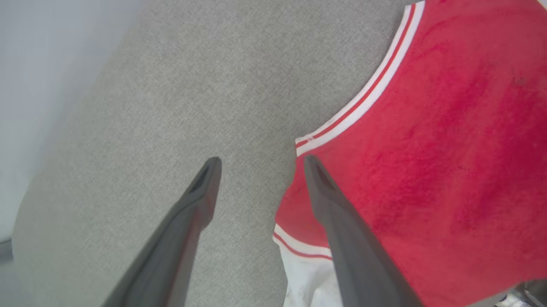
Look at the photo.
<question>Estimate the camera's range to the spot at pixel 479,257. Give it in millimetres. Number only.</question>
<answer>138</answer>
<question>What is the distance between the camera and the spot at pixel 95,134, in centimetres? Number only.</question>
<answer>25.1</answer>
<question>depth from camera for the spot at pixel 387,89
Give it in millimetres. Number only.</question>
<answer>177</answer>
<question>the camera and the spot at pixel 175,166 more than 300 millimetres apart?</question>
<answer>no</answer>
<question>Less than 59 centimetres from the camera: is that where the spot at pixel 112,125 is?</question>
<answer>yes</answer>
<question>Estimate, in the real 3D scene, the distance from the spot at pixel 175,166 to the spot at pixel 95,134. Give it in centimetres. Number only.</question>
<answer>12.7</answer>
